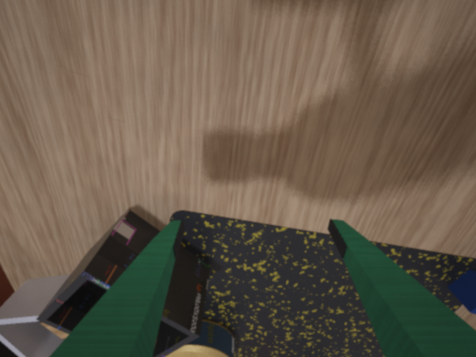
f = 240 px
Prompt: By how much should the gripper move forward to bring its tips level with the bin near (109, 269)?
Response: Approx. 0.5 cm.

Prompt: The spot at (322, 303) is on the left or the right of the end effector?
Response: The spot at (322, 303)? right.

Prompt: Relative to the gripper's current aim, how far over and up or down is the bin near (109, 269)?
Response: Go 9.2 cm to the left and 4.1 cm down.

